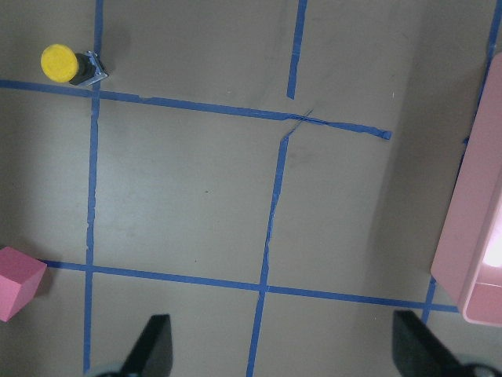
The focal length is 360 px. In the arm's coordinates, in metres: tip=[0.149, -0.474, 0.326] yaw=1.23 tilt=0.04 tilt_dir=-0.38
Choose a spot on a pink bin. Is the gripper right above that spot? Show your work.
Pink bin: pixel (467, 261)
Going straight down, the gripper lands at: (262, 195)
Error right in the image ~ 0.235 m
Error up in the image ~ -0.070 m
Image right, in the arm's axes = (cos(yaw), sin(yaw)) = (cos(1.23), sin(1.23)) = (0.334, 0.942)
Image up, in the arm's axes = (-sin(yaw), cos(yaw)) = (-0.942, 0.334)
Move = error right * image right + error up * image up = 0.235 * (0.334, 0.942) + (-0.070) * (-0.942, 0.334) = (0.144, 0.198) m
Target = tip + move = (0.149, -0.474) + (0.144, 0.198) = (0.293, -0.276) m
Length of the move = sqrt(0.144**2 + 0.198**2) = 0.245 m
Lined up (within 0.02 m)? 0.245 >= 0.02, so no
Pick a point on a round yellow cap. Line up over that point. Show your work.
Round yellow cap: pixel (58, 60)
Going straight down, the gripper lands at: (262, 195)
Error right in the image ~ -0.210 m
Error up in the image ~ 0.162 m
Image right, in the arm's axes = (cos(yaw), sin(yaw)) = (cos(1.23), sin(1.23)) = (0.334, 0.942)
Image up, in the arm's axes = (-sin(yaw), cos(yaw)) = (-0.942, 0.334)
Move = error right * image right + error up * image up = -0.210 * (0.334, 0.942) + 0.162 * (-0.942, 0.334) = (-0.223, -0.144) m
Target = tip + move = (0.149, -0.474) + (-0.223, -0.144) = (-0.074, -0.618) m
Length of the move = sqrt((-0.223)**2 + (-0.144)**2) = 0.265 m
Lined up already (within 0.02 m)? 0.265 >= 0.02, so no
